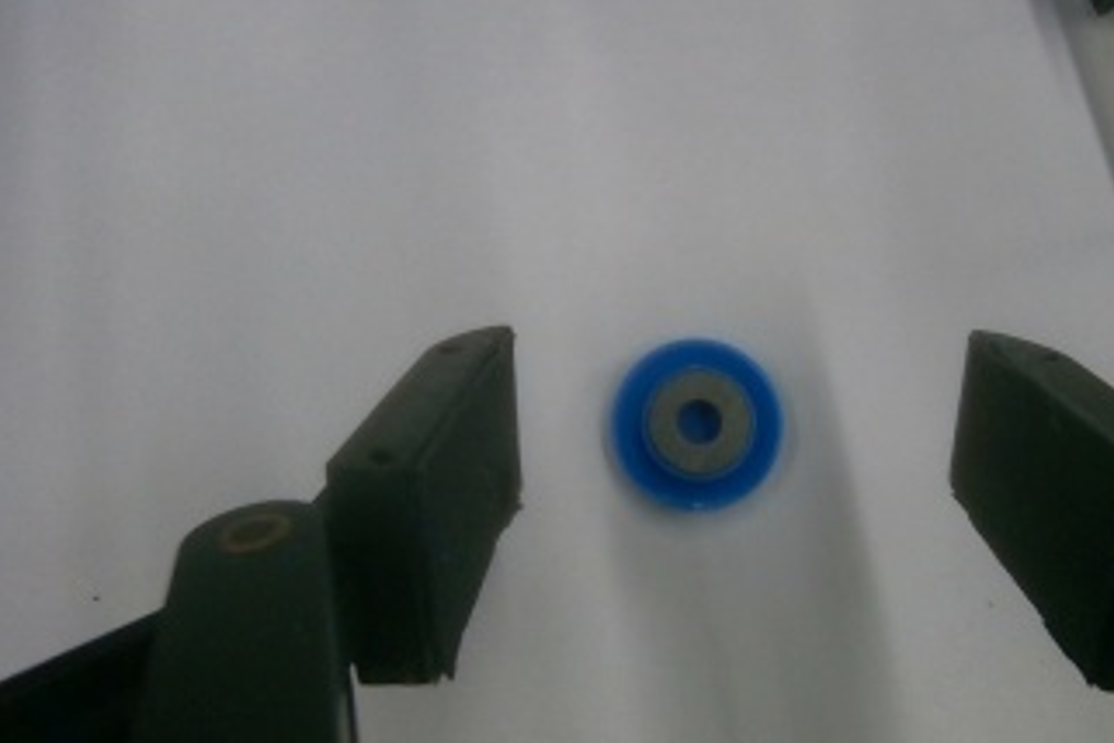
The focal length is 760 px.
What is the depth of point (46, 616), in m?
0.124
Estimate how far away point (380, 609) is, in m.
0.066
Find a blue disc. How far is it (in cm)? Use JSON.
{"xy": [699, 453], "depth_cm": 12.8}
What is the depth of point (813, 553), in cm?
13.1
